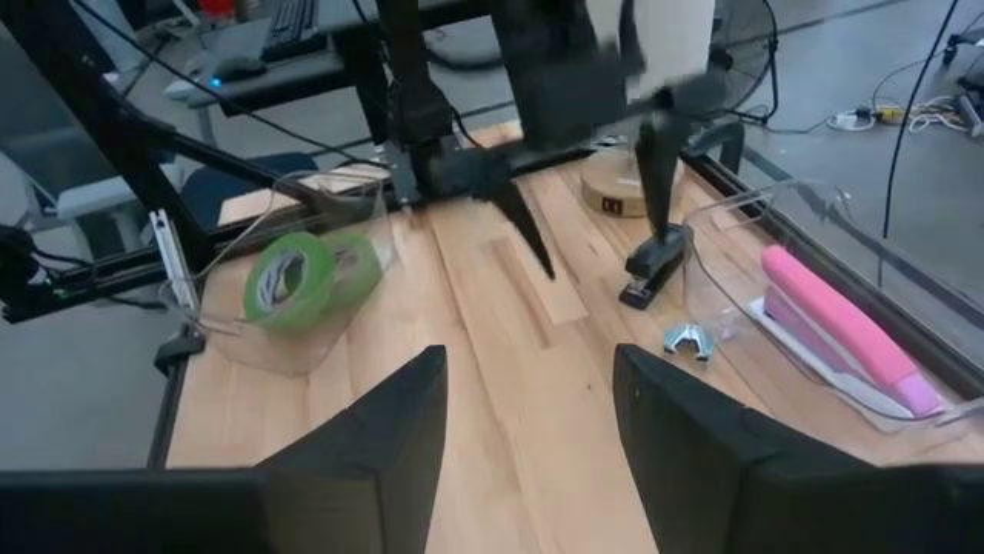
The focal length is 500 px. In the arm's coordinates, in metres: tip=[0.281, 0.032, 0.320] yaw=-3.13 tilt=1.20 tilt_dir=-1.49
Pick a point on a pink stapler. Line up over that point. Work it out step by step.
Pink stapler: pixel (846, 333)
Going straight down, the gripper lands: below the picture
Gap right in the picture: about 0.249 m
Gap up in the picture: about 0.211 m
Picture right, in the arm's axes = (cos(yaw), sin(yaw)) = (cos(-3.13), sin(-3.13)) = (-1.000, -0.012)
Picture up, in the arm's axes = (-sin(yaw), cos(yaw)) = (0.012, -1.000)
Move = gap right * picture right + gap up * picture up = 0.249 * (-1.000, -0.012) + 0.211 * (0.012, -1.000) = (-0.246, -0.214) m
Target = tip + move = (0.281, 0.032) + (-0.246, -0.214) = (0.035, -0.182) m
Length of the move = sqrt((-0.246)^2 + (-0.214)^2) = 0.326 m
Lined up before moving (within 0.02 m)? 0.326 >= 0.02, so no
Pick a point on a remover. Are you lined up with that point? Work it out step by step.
Remover: pixel (688, 339)
Going straight down, the gripper lands: below the picture
Gap right in the picture: about 0.137 m
Gap up in the picture: about 0.260 m
Picture right, in the arm's axes = (cos(yaw), sin(yaw)) = (cos(-3.13), sin(-3.13)) = (-1.000, -0.012)
Picture up, in the arm's axes = (-sin(yaw), cos(yaw)) = (0.012, -1.000)
Move = gap right * picture right + gap up * picture up = 0.137 * (-1.000, -0.012) + 0.260 * (0.012, -1.000) = (-0.134, -0.262) m
Target = tip + move = (0.281, 0.032) + (-0.134, -0.262) = (0.147, -0.230) m
Length of the move = sqrt((-0.134)^2 + (-0.262)^2) = 0.294 m
Lined up (within 0.02 m)? 0.294 >= 0.02, so no
